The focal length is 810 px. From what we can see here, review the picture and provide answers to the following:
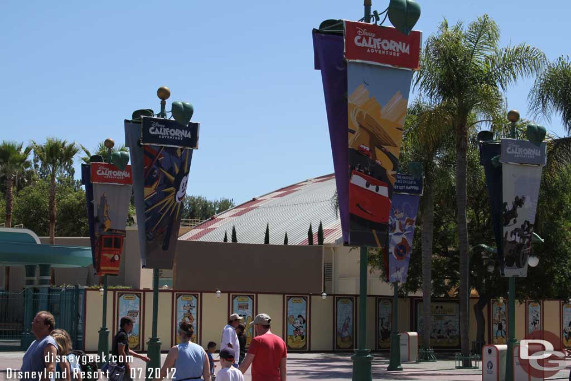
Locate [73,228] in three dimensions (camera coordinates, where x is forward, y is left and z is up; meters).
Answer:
(71.25, 18.69, -3.39)

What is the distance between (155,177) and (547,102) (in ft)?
49.0

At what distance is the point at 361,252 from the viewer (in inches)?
523

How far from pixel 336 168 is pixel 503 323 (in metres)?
24.4

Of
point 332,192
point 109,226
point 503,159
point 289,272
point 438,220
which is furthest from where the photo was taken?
point 332,192

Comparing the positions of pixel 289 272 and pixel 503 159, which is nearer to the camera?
pixel 503 159

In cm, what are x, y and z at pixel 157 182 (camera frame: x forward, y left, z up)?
(1698, 269, 18)

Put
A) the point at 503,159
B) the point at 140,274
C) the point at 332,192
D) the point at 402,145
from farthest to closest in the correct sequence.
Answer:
the point at 332,192 → the point at 140,274 → the point at 402,145 → the point at 503,159

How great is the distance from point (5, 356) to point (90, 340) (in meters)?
3.09

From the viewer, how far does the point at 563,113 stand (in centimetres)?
2648

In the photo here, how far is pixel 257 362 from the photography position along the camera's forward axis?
9.77 metres

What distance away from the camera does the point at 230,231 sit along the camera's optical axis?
62.1 meters

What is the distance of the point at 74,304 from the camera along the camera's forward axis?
29031 mm

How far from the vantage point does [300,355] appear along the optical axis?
3153 cm

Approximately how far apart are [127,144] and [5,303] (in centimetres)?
2466

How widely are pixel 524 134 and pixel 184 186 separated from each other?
40.4ft

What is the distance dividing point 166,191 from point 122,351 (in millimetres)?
5249

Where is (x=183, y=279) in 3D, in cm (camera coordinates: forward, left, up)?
(4006, 507, -439)

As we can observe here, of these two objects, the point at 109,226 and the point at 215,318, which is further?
the point at 215,318

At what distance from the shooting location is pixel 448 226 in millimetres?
35219

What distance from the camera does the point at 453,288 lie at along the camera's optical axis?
40.2 meters

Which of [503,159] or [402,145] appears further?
[402,145]

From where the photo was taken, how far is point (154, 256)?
55.6 ft
